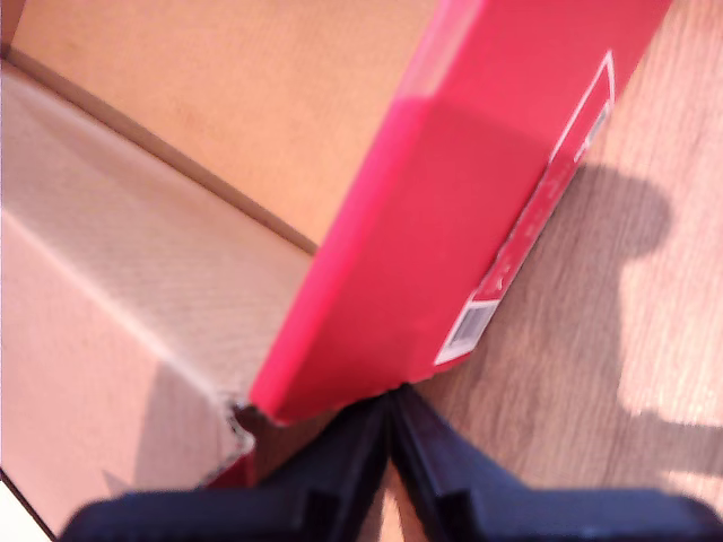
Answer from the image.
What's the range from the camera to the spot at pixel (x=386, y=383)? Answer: 11.4 cm
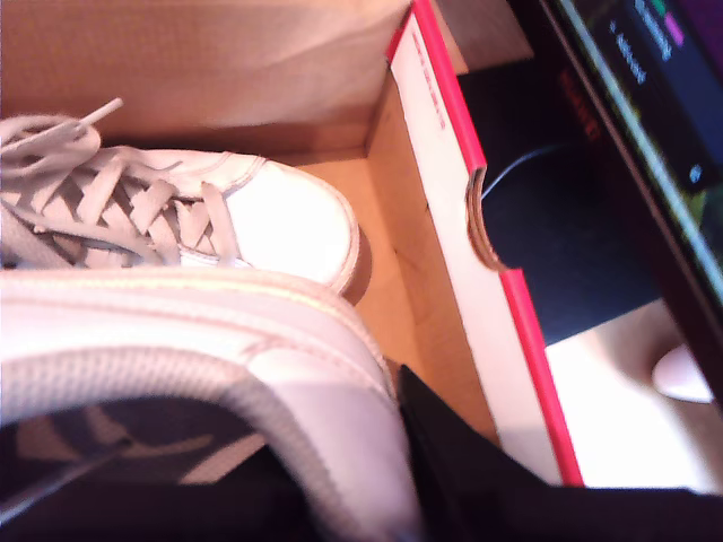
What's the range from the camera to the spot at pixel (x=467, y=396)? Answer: 23.1 cm
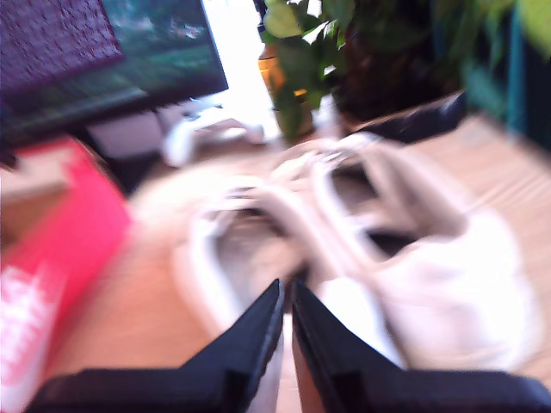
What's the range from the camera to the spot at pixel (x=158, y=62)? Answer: 42.4 cm
